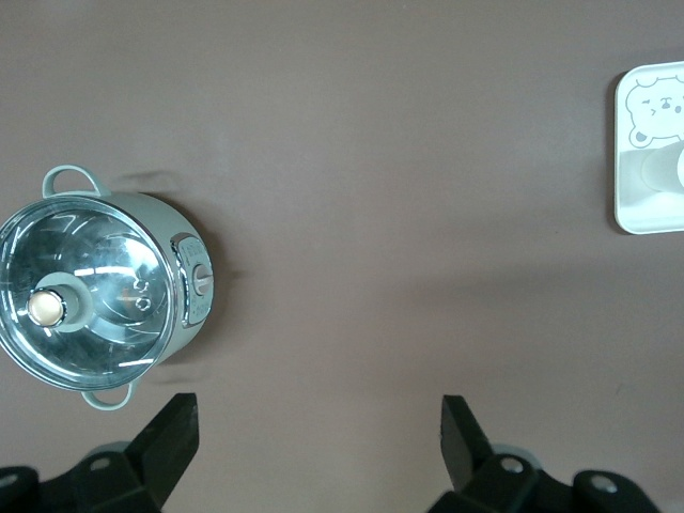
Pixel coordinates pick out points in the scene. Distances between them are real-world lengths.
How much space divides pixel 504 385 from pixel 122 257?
57.3 centimetres

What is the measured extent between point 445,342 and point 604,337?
232 millimetres

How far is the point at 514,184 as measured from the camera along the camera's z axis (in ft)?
1.89

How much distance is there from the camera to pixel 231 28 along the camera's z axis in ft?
1.86

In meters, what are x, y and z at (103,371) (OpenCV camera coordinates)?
(-0.318, 0.145, 0.540)

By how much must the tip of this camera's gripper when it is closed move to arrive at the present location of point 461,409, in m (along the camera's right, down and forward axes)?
(0.049, -0.013, -0.028)

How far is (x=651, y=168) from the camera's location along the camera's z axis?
561 mm

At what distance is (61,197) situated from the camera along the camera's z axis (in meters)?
0.47

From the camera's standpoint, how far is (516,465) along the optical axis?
113mm

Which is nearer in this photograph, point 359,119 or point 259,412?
point 359,119

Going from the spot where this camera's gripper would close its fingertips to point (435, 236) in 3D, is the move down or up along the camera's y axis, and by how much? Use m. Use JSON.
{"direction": "up", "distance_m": 0.097}

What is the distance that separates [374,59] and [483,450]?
1.823 feet

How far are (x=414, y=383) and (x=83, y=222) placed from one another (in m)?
0.51

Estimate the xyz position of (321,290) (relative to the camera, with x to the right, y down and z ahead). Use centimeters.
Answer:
(-3.6, 4.3, 61.4)

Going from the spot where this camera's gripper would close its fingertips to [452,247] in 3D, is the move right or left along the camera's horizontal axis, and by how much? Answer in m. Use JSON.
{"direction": "right", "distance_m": 0.164}

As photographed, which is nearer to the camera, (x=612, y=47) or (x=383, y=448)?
(x=612, y=47)

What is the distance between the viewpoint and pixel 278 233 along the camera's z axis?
0.60m

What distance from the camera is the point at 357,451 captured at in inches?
25.49

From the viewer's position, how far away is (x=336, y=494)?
660 millimetres

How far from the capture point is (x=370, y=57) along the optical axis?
56.2 cm

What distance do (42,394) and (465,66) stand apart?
32.15 inches

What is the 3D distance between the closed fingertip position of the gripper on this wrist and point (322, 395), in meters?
0.50

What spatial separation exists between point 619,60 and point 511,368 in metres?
0.45

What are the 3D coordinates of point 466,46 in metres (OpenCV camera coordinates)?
(0.163, -0.289, 0.554)

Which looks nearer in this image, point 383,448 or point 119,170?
point 119,170
